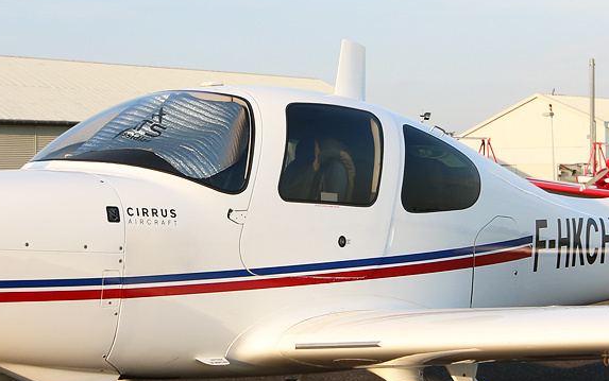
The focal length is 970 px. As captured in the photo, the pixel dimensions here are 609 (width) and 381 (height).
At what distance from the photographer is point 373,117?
5.77 m

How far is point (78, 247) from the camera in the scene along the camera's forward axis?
173 inches

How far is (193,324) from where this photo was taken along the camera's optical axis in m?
4.80

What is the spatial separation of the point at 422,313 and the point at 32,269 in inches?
84.3

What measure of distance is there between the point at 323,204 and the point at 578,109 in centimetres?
6015

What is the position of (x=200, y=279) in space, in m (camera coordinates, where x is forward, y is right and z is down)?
(4.80, -0.52, 0.44)

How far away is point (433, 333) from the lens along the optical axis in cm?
466

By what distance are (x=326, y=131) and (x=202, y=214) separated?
999 millimetres

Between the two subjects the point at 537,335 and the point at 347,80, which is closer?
the point at 537,335

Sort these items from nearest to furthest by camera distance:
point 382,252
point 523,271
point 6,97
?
1. point 382,252
2. point 523,271
3. point 6,97

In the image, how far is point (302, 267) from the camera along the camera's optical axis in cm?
521

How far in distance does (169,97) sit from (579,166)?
51003mm

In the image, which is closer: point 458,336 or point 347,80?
point 458,336

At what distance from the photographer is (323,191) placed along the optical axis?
538cm

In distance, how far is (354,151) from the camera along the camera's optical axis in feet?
18.3

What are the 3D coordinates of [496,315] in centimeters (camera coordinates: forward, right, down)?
(506, 100, 66)

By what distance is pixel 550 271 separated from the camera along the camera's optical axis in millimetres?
6884

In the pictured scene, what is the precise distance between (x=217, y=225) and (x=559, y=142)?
60551 millimetres

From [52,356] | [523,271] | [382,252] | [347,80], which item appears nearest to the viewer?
[52,356]

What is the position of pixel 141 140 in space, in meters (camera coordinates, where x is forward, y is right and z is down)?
(5.05, -0.84, -0.26)

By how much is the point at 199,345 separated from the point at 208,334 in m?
0.07

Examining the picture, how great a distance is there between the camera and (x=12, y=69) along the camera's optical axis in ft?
144

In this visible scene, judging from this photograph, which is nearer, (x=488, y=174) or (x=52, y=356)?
(x=52, y=356)
